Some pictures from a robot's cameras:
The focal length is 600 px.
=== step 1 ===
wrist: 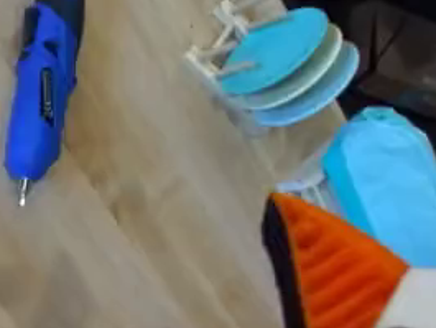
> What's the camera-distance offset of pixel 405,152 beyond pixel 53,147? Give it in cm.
11.3 cm, approximately.
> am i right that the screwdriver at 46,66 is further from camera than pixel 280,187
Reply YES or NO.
NO
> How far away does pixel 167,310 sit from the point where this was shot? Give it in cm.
Roughly 59.8 cm from the viewpoint.
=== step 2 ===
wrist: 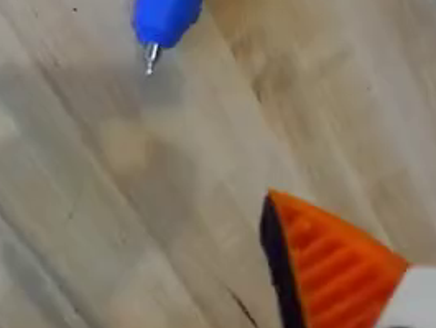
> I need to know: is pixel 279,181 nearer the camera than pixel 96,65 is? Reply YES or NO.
NO
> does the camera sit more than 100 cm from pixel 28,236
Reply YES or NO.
NO
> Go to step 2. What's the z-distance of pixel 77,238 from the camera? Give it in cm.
47.9 cm from the camera.
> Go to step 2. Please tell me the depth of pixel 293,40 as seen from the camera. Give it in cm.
51.8 cm from the camera.
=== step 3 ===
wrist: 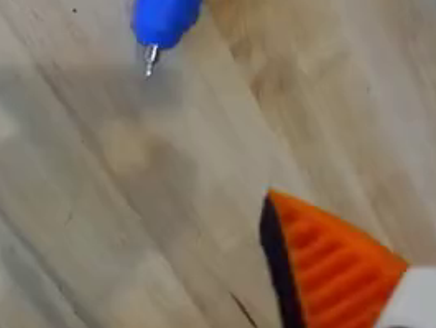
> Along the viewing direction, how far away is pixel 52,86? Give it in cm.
Close to 44.9 cm.
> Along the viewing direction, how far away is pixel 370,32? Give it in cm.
Roughly 54.4 cm from the viewpoint.
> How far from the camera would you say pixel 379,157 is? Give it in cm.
Its depth is about 57.2 cm.
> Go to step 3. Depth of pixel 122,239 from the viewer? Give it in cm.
49.4 cm from the camera.
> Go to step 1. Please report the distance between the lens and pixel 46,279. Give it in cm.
That's 52.8 cm.
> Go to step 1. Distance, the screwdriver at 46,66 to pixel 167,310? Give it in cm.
Just about 26.6 cm.
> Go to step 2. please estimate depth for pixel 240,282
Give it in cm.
54.4 cm or so.
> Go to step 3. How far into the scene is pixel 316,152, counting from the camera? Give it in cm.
Estimated at 54.7 cm.
